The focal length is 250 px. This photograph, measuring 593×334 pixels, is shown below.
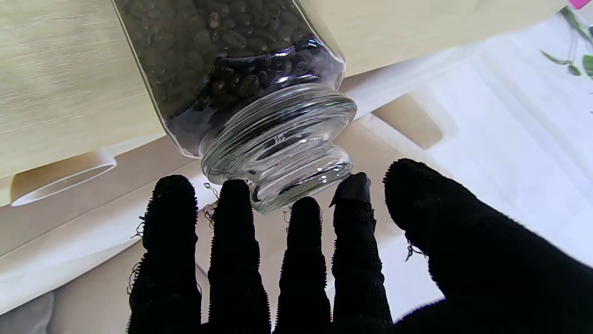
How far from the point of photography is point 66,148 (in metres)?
0.269

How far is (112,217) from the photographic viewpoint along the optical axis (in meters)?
0.357

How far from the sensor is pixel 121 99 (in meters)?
0.234

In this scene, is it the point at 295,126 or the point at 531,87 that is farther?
the point at 531,87

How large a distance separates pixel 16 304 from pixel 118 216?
0.148 meters

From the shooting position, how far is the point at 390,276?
40.1cm

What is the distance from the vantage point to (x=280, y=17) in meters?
0.121

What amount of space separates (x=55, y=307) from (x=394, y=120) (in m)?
0.599

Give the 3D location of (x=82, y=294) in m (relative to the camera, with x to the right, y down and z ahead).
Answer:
(-0.278, 0.169, 0.330)

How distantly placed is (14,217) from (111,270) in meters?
0.144

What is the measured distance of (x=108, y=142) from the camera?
28.4 centimetres

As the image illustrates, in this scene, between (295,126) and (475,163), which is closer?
(295,126)

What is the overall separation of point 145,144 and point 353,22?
34.3 cm

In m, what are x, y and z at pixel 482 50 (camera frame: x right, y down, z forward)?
(0.463, -0.283, 0.610)

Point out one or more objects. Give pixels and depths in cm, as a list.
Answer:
- jar [232, 60]: 11.2 cm

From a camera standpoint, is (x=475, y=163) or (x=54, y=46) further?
(x=475, y=163)

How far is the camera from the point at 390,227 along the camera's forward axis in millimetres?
425

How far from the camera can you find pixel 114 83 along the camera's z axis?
0.707 ft
